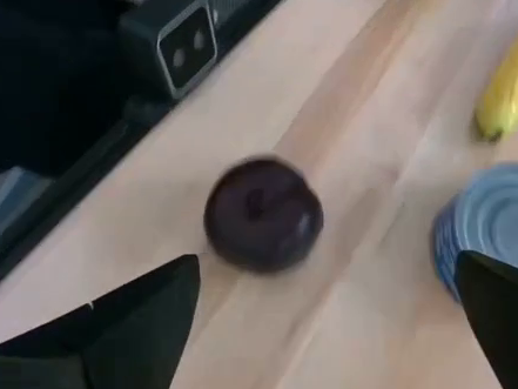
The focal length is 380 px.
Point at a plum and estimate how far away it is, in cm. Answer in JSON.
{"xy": [264, 216], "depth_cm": 16.4}
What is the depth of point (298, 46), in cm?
27.0
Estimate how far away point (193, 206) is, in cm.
21.2
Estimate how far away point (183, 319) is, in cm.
9.4
